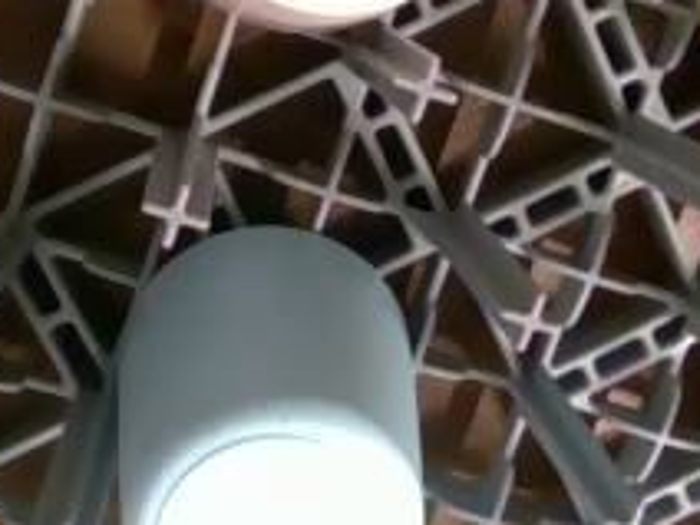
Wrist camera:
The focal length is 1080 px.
distance camera the point at x=477, y=216 Answer: That's 29.1 cm.
Camera-to-point at x=622, y=166 range? Answer: I'd estimate 28.6 cm.
Let me know the depth of the point at x=420, y=21. Answer: 27.8 cm, roughly.
Distance, the point at x=510, y=170 to the point at x=477, y=216? Answer: They're about 1.8 cm apart.
